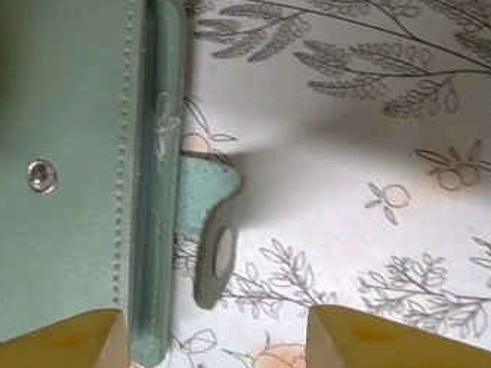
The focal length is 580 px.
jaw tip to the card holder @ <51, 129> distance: 7.4 cm
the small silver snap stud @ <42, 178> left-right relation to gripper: left
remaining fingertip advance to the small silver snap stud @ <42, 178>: 6.0 cm
